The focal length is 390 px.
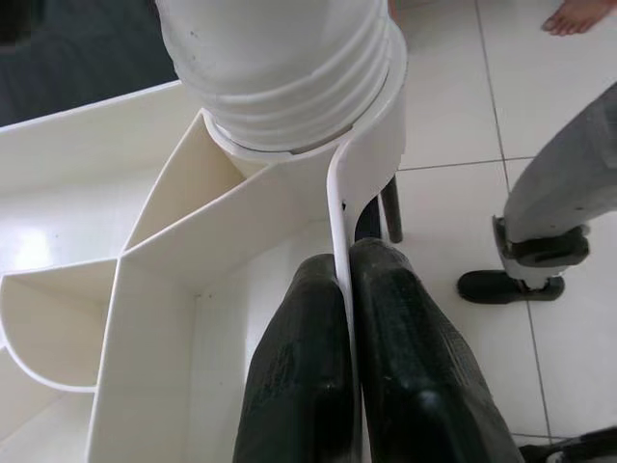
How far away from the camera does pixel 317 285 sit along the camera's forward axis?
0.07 metres

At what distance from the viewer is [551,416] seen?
0.65 meters

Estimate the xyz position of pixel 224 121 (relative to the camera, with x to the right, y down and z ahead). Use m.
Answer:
(-0.027, -0.030, 0.110)

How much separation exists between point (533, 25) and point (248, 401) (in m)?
1.12

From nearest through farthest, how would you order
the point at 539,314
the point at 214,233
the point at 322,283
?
1. the point at 322,283
2. the point at 214,233
3. the point at 539,314

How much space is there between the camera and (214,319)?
6.43 inches

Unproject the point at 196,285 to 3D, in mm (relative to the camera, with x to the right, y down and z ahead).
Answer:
(-53, 25, 167)

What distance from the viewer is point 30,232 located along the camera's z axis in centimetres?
22.2

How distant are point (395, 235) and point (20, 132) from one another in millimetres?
664

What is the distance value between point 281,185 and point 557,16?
1.03m

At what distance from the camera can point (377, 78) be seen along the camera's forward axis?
0.10 metres

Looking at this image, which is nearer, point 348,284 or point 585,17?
point 348,284

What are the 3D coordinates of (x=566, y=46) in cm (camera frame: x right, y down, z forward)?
(55.6, -40.3, 88.3)

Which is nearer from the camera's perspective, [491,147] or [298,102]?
[298,102]

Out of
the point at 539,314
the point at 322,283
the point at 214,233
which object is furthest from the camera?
the point at 539,314

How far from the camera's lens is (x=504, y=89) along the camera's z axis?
35.01 inches

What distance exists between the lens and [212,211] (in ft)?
0.44

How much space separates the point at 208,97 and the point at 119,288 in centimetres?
8.3

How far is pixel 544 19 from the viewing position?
3.007 ft

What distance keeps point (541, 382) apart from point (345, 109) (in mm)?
743

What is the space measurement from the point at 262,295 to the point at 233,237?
1.02 inches

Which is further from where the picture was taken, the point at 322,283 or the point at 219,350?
the point at 219,350

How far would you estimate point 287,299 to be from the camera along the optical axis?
0.244 feet
